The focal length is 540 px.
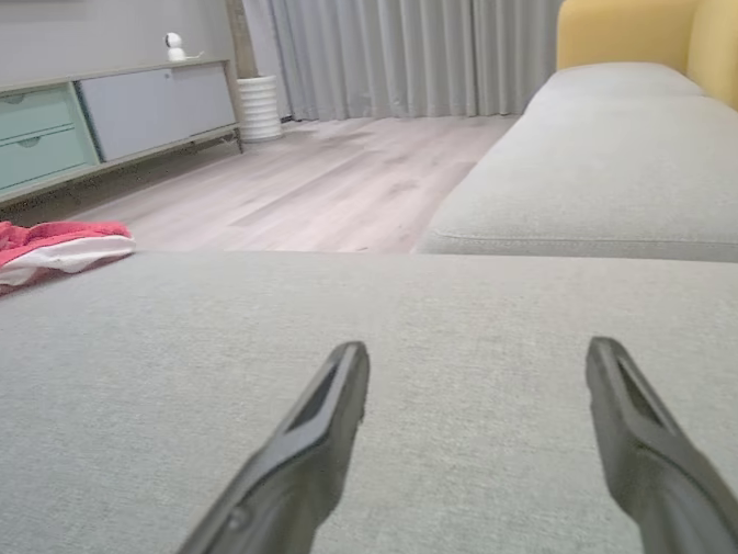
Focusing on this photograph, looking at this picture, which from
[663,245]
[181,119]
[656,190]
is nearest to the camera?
[663,245]

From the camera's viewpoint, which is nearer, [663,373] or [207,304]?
[663,373]

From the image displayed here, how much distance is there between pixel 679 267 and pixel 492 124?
10.078 feet

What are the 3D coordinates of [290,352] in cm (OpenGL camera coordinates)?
(-4.7, -4.6, -34.1)

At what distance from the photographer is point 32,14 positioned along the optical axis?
2551 millimetres

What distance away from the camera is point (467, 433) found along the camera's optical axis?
24.8cm

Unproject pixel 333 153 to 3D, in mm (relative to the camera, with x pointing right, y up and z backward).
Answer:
(-174, 657, -3007)

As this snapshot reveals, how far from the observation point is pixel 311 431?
0.086 meters

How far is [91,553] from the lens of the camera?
0.238 m

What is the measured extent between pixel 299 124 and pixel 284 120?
0.300m

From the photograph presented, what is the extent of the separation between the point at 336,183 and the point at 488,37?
6.174 ft

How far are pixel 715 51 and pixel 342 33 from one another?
2779mm

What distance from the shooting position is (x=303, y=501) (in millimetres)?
78

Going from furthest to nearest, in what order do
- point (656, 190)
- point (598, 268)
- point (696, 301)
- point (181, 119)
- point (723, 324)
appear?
point (181, 119)
point (656, 190)
point (598, 268)
point (696, 301)
point (723, 324)

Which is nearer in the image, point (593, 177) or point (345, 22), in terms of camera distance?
point (593, 177)

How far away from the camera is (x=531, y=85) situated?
3.517 m

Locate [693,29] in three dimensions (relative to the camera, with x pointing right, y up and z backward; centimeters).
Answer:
(139.7, 108.8, -218.3)

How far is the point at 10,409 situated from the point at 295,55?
4.121 meters

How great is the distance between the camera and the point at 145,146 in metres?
2.627

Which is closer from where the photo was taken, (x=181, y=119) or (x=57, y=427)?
(x=57, y=427)

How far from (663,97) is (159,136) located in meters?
2.195

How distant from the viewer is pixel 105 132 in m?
2.428

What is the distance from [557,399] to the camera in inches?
10.13
